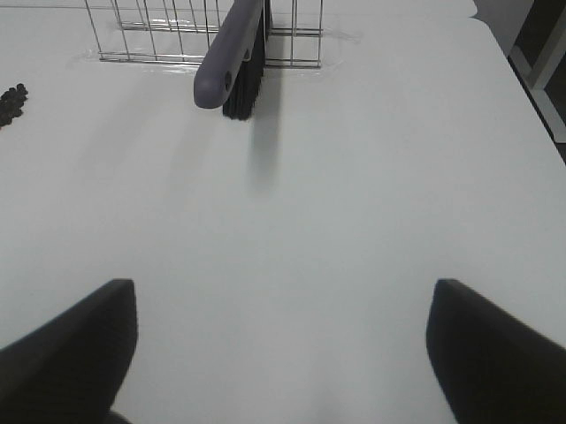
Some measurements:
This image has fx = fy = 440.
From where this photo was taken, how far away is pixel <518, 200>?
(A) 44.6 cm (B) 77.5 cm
A
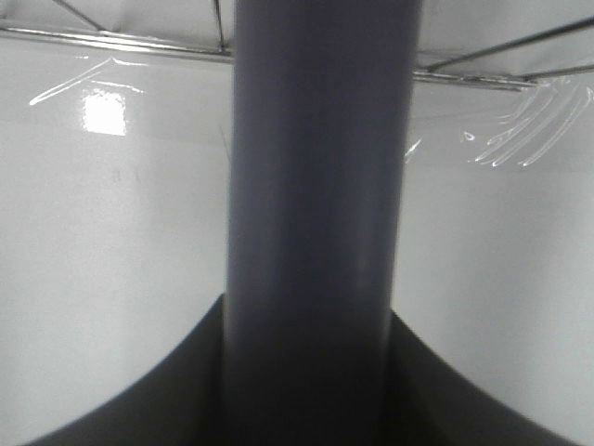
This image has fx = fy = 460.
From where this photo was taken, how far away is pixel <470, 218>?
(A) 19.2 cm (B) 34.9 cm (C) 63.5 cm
A
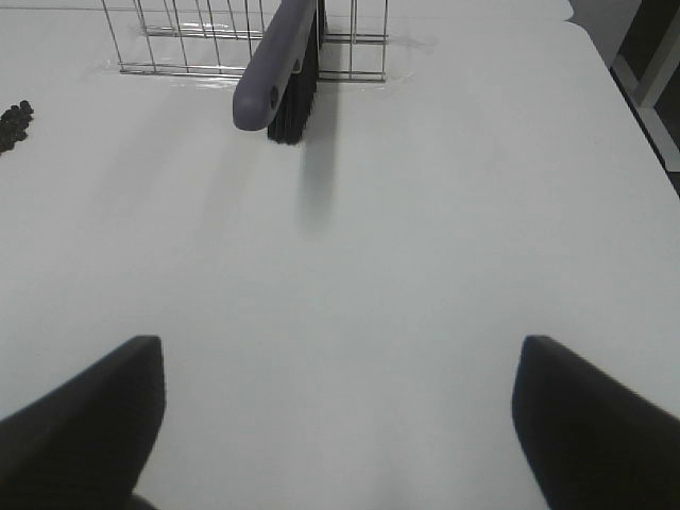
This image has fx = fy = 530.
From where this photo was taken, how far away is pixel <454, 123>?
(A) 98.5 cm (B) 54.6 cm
B
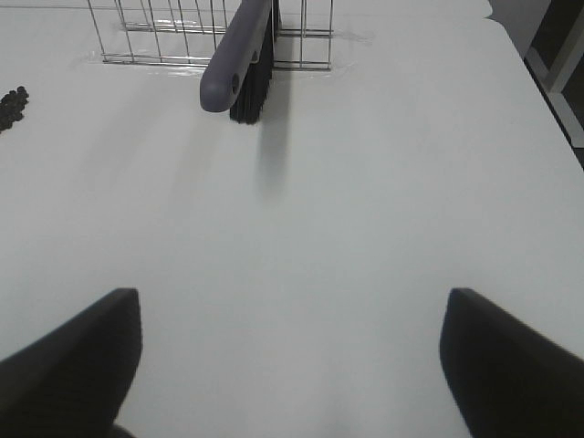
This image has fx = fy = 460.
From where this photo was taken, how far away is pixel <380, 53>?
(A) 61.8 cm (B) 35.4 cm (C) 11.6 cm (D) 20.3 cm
A
